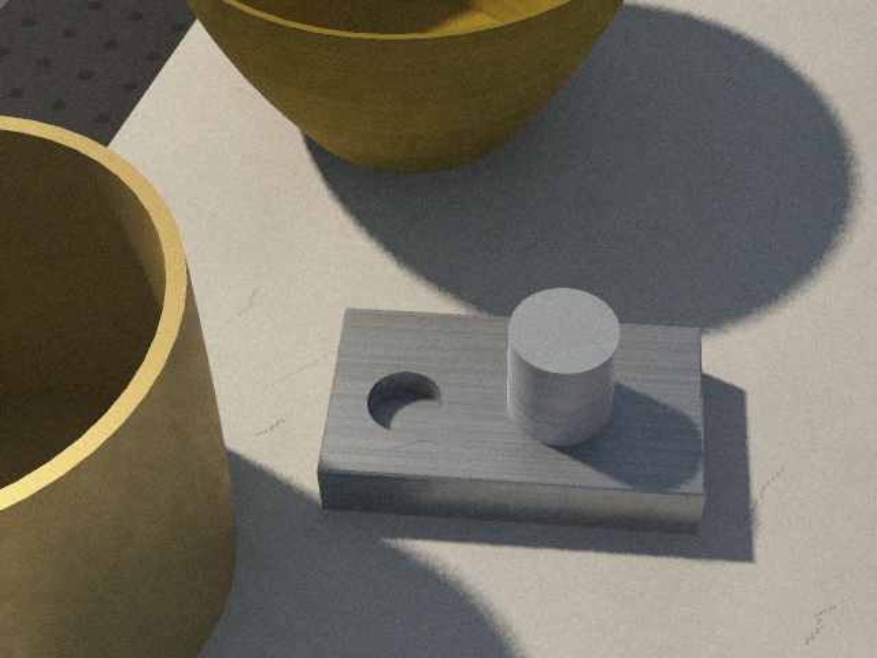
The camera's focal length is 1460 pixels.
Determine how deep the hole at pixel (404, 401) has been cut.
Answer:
0.6 cm
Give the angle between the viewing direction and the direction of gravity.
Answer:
40 deg
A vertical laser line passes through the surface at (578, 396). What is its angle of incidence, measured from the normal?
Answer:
90 deg
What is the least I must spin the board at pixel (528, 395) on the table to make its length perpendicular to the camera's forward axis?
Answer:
5 deg
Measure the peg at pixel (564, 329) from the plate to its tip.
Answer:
2.2 cm
